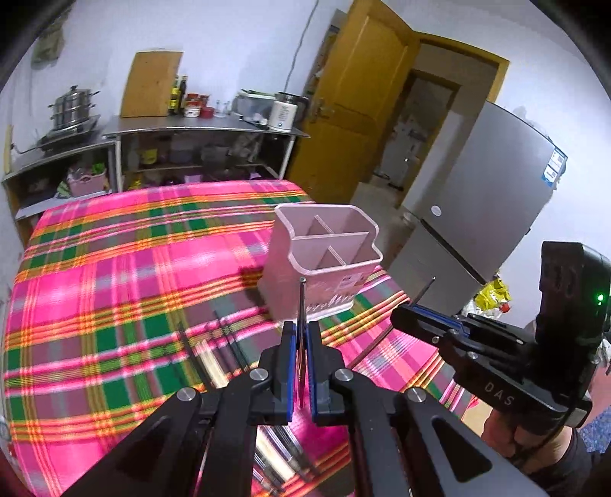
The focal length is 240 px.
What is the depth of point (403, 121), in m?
2.94
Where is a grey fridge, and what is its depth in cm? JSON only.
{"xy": [467, 249], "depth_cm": 93.5}
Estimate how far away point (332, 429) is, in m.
0.24
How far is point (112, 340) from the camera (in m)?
0.22
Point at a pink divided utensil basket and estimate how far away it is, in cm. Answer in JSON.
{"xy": [319, 242], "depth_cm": 30.8}
